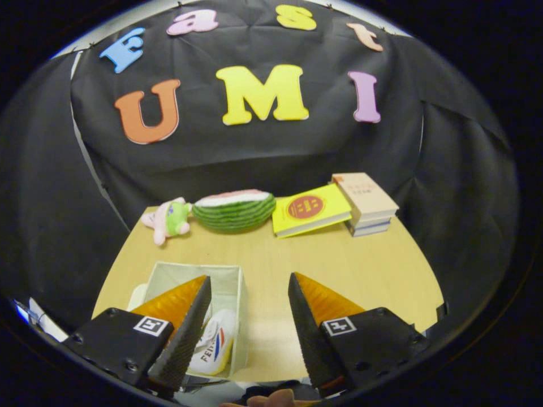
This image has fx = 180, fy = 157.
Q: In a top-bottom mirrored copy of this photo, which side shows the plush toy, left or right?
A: Left.
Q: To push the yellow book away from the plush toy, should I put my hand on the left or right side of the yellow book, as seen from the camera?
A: Left.
